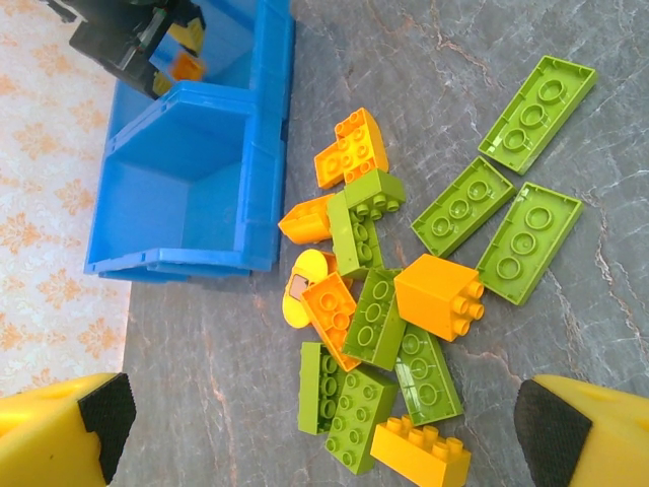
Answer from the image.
(1) Is the distance from the camera to the spot at x=200, y=73 smaller than the distance from the camera to the spot at x=117, y=308? True or false?
Solution: true
(2) Camera-to-spot at x=29, y=113 range? Roughly is fine.
Solution: around 60 centimetres
(3) Distance from the spot at x=284, y=278 to the spot at x=538, y=414? Roughly is fine.
Solution: around 31 centimetres
(4) i need the depth for the spot at x=284, y=278
Roughly is fine.
Solution: around 38 centimetres
